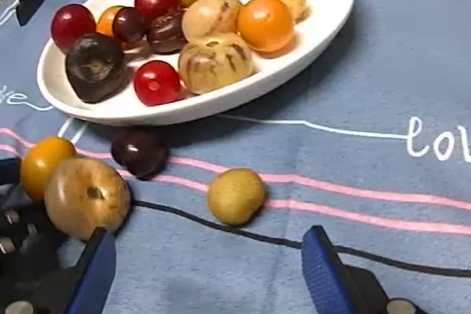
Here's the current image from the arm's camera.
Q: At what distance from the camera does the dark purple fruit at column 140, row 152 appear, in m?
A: 0.213
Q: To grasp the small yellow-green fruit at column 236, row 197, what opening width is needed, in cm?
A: 2.9
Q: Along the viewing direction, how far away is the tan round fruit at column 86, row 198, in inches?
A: 7.6
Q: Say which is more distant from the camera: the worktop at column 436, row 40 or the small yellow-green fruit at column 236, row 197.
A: worktop
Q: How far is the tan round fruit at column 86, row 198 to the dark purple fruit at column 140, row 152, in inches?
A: 1.6
